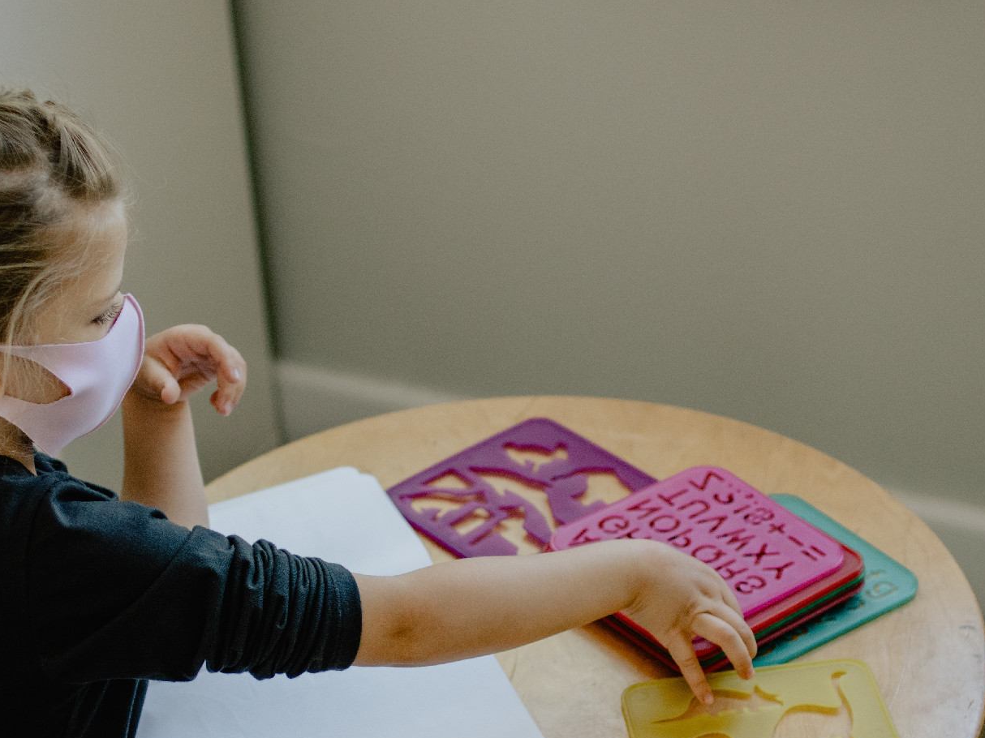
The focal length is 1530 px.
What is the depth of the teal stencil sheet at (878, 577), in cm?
106.1
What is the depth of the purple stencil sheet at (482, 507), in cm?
119.0
